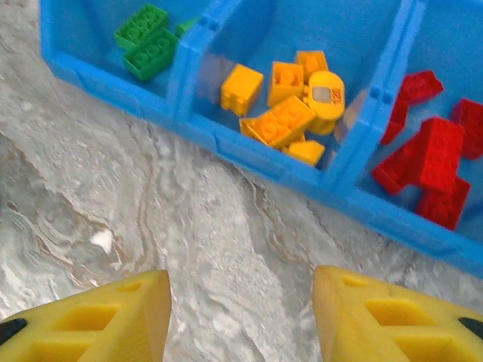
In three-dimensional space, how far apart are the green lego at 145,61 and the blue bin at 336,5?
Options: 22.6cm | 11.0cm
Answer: 22.6cm
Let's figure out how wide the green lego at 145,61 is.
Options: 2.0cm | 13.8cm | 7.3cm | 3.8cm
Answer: 3.8cm
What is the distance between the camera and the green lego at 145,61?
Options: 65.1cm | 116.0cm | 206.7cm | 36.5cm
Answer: 36.5cm
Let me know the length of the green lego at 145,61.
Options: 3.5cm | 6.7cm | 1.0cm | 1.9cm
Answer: 6.7cm
